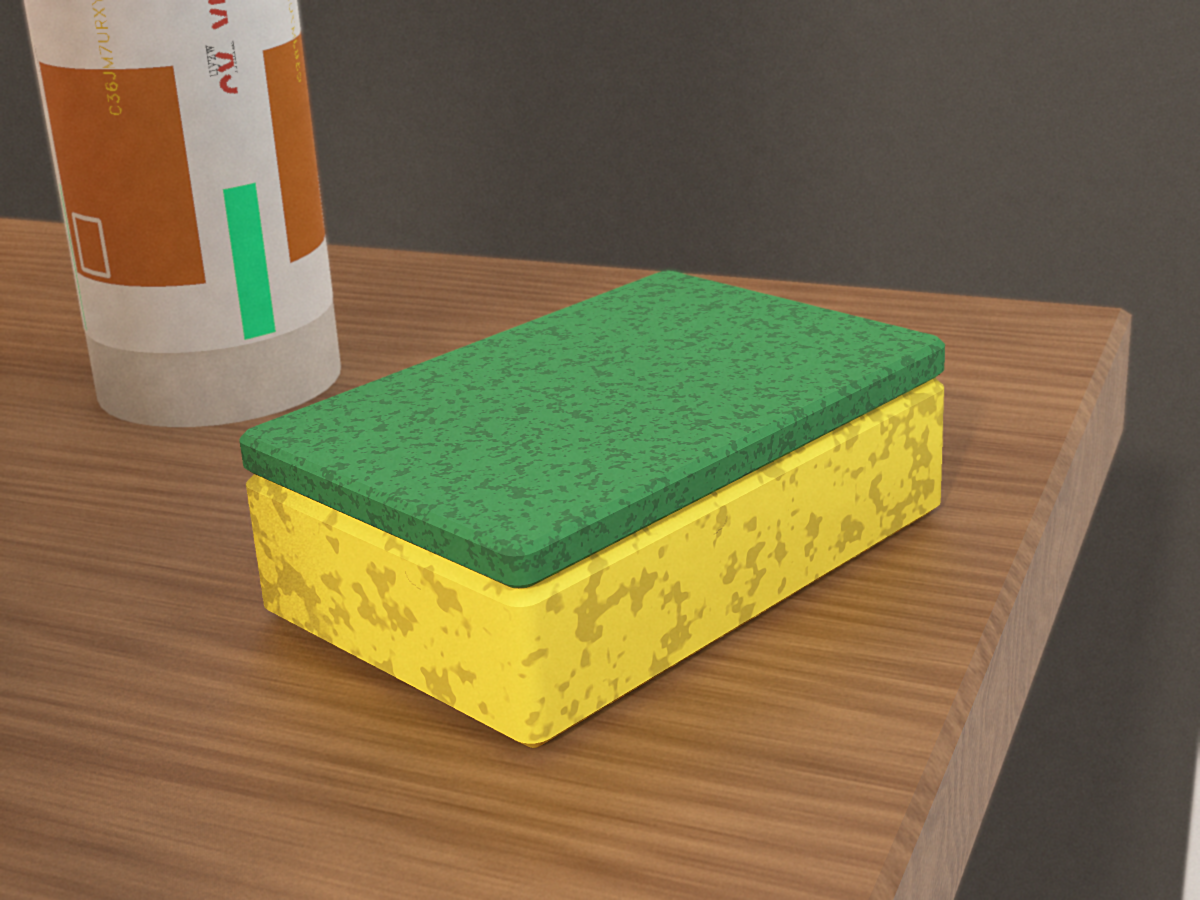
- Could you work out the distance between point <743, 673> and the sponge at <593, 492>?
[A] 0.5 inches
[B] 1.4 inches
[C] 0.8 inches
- [B] 1.4 inches
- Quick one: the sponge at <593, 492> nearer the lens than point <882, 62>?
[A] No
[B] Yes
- [B] Yes
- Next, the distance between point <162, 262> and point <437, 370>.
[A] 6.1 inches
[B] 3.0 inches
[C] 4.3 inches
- [B] 3.0 inches
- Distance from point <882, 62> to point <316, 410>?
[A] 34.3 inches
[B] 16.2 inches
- [B] 16.2 inches
